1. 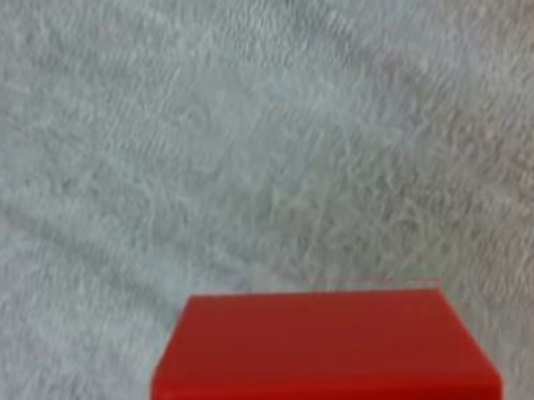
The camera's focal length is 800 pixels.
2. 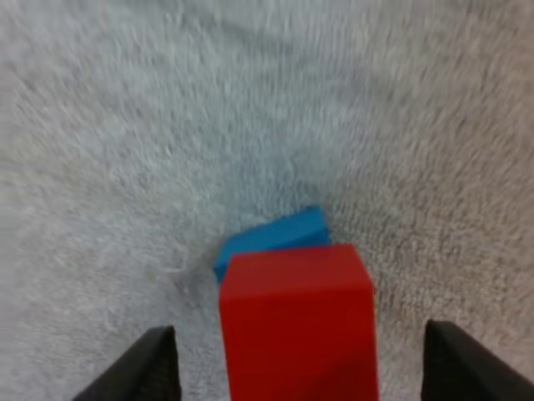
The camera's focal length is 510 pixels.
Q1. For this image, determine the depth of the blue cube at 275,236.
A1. 7.0 inches

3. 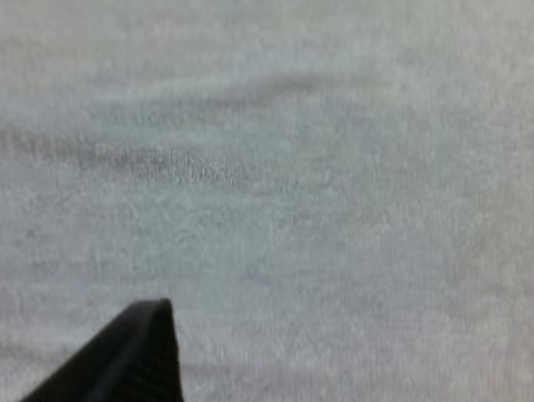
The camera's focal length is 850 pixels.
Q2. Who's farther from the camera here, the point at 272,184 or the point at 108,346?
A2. The point at 272,184

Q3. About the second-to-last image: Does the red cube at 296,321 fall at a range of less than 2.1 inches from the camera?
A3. No

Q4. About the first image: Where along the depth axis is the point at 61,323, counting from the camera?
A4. 10.8 inches

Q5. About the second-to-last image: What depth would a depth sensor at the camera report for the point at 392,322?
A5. 8.4 inches

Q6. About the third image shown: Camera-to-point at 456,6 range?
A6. 19.3 inches

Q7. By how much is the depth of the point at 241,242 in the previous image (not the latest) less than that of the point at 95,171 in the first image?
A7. 3.3 inches

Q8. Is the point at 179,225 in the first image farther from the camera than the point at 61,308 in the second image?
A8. Yes

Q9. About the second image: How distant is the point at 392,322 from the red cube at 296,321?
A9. 4.1 inches

